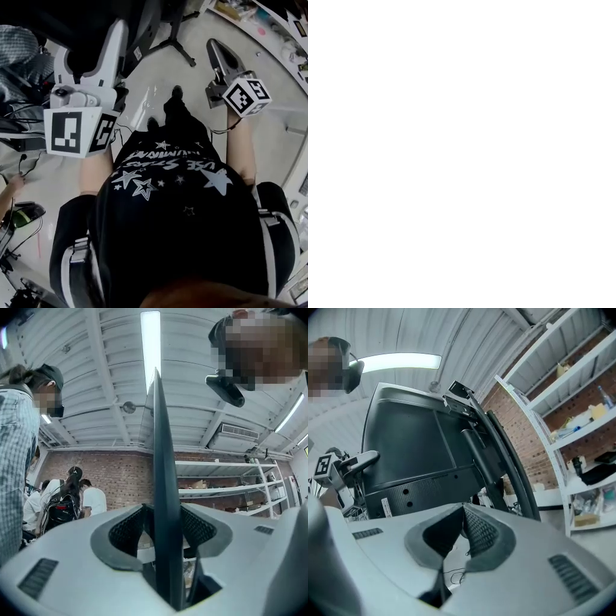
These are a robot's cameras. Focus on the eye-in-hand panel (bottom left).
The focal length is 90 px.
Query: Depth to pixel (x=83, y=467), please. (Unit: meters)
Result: 2.19 meters
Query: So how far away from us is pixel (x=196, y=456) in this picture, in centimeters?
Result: 212 centimeters
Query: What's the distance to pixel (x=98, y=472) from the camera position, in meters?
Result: 2.09 meters
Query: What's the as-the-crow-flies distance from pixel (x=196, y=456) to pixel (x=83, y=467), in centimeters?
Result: 302 centimeters
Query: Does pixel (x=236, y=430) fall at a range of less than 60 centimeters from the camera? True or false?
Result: false
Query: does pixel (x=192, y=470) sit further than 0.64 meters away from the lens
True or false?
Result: true
